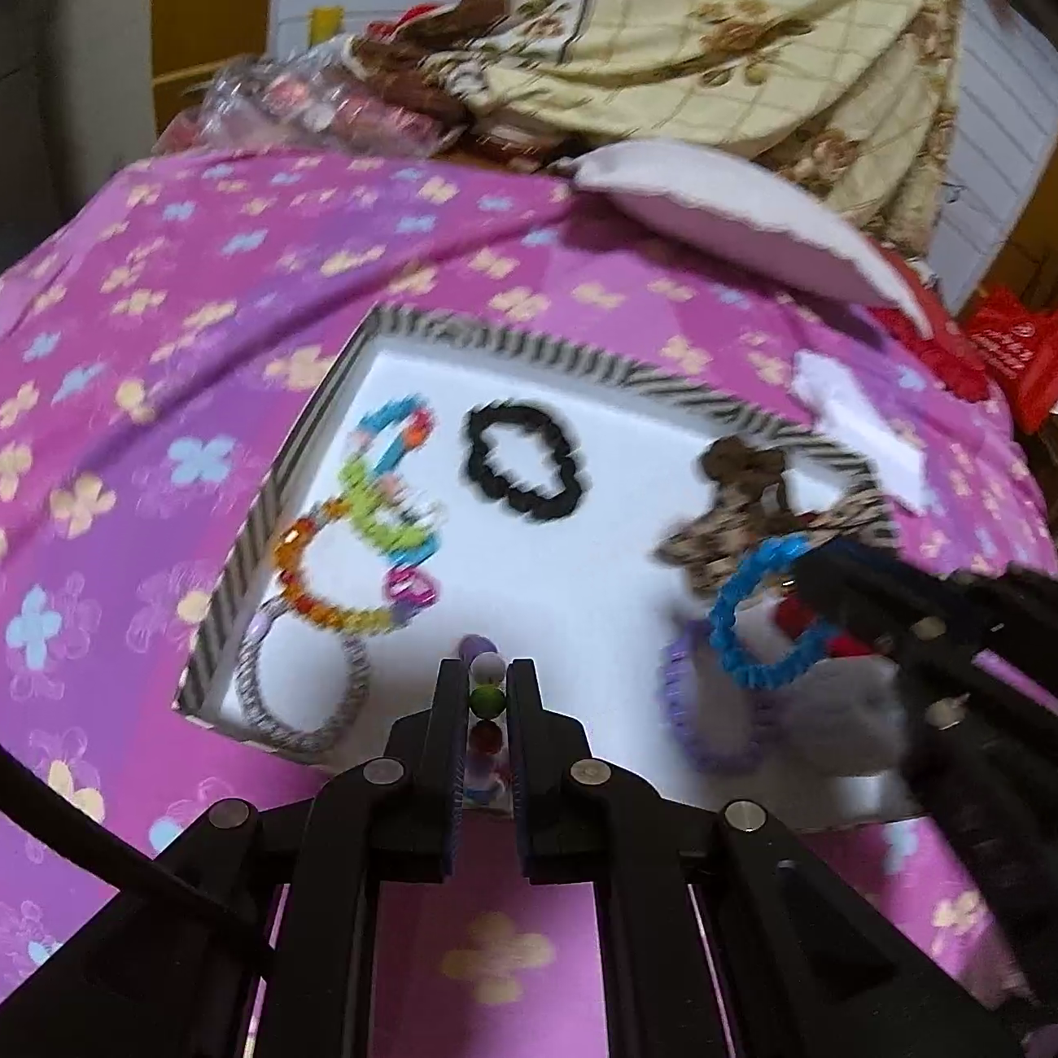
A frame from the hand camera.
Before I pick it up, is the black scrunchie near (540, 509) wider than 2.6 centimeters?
Yep
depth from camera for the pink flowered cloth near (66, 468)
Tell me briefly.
I'd say 20 centimeters.
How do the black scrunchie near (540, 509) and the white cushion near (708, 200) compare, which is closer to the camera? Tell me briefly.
The black scrunchie is closer.
